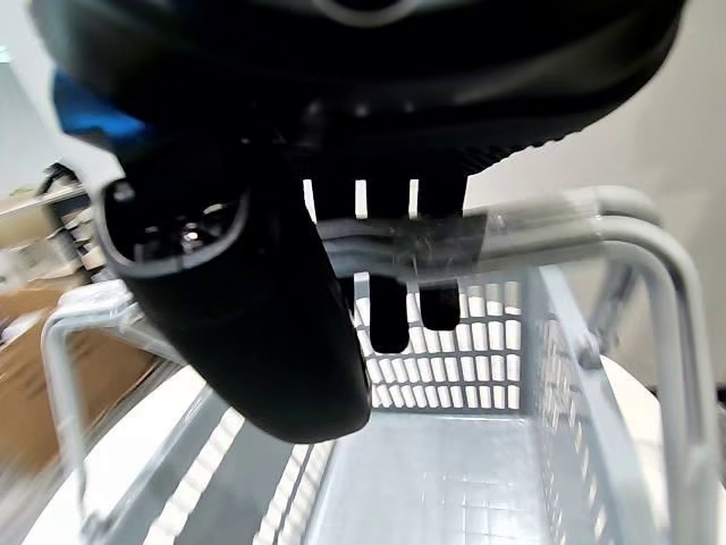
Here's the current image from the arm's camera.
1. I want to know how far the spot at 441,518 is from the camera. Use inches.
Its depth is about 12.1 inches.
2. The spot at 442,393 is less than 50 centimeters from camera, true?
Yep.
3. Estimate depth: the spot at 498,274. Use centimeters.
Roughly 8.8 centimeters from the viewpoint.
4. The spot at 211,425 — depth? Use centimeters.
About 24.6 centimeters from the camera.
